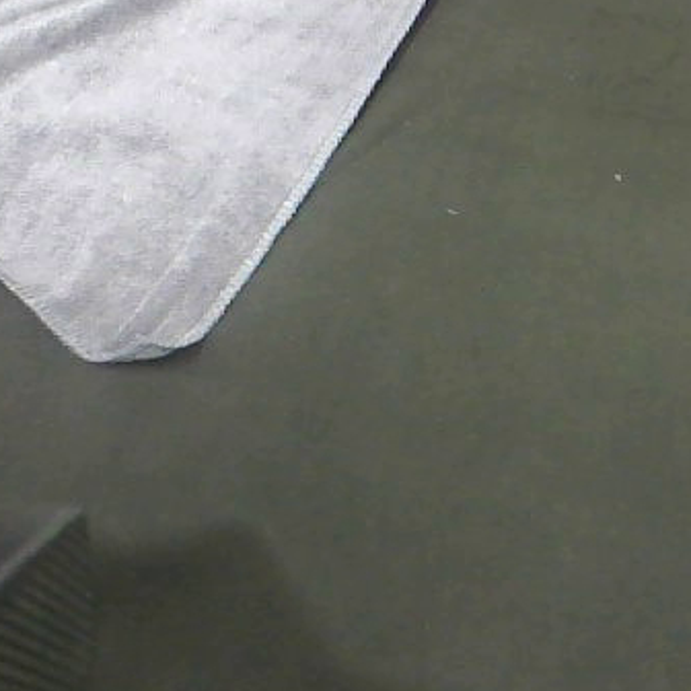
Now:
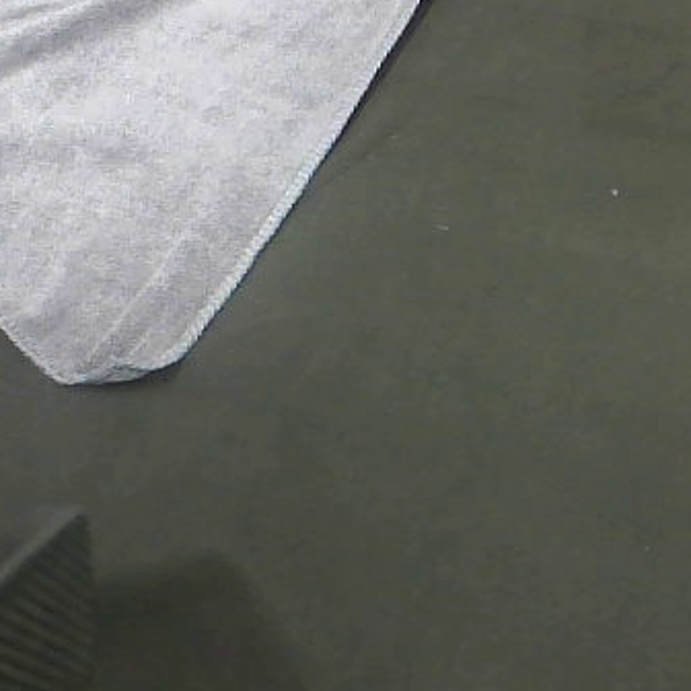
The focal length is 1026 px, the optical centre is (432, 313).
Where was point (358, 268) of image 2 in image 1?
[372, 251]
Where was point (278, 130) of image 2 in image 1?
[294, 118]
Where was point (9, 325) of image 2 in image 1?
[40, 307]
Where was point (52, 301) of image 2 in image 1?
[80, 283]
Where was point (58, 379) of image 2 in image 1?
[87, 357]
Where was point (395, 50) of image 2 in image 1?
[406, 40]
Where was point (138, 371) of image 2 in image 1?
[163, 349]
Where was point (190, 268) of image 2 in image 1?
[211, 251]
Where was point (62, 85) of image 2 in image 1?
[86, 75]
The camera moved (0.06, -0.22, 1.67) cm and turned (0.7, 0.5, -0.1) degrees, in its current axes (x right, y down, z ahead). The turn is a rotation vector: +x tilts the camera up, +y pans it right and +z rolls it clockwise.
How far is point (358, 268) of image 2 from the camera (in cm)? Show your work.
Same point in image 1: (372, 251)
Lens distortion: small
With the camera's turn undone = (372, 251) rotated by (-0.7, -0.5, 0.1) degrees = (363, 263)
Disparity in x = 363 - 358 = 5 px, too small to triangulate
Depth ≈ 39.3 cm
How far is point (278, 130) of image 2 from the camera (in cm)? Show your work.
Same point in image 1: (294, 118)
Lens distortion: small
With the camera's turn undone = (294, 118) rotated by (-0.7, -0.5, 0.1) degrees = (286, 130)
Disparity in x = 286 - 278 = 8 px, too small to triangulate
Depth ≈ 43.2 cm
